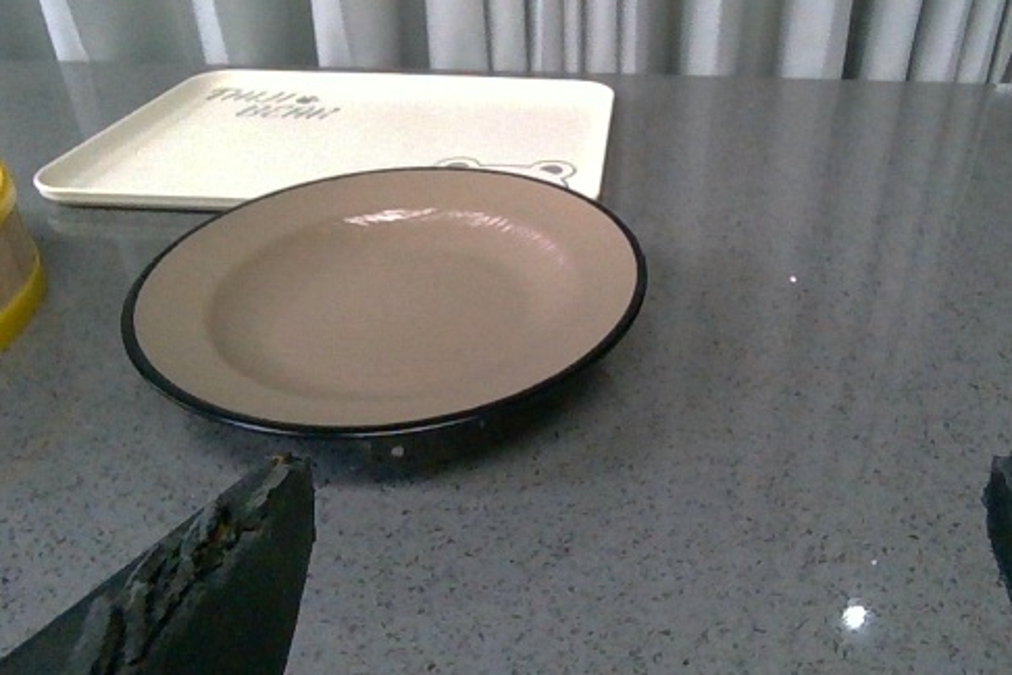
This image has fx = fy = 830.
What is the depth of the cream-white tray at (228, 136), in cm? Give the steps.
Real span ~ 38.2 cm
Opposite edges: (86, 140), (604, 140)
Span in the image = 604 - 86 = 518 px
Depth = focal length * real span / span in the image = 830 * 38.2 / 518 = 61.2 cm
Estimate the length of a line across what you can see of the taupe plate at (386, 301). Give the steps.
Real span ~ 21.5 cm
Opposite edges: (122, 326), (643, 278)
Span in the image = sqrt((643 - 122)**2 + (326 - 278)**2) = 523 px
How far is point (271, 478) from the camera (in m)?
0.091
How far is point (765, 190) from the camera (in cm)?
56.7
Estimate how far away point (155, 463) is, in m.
0.334
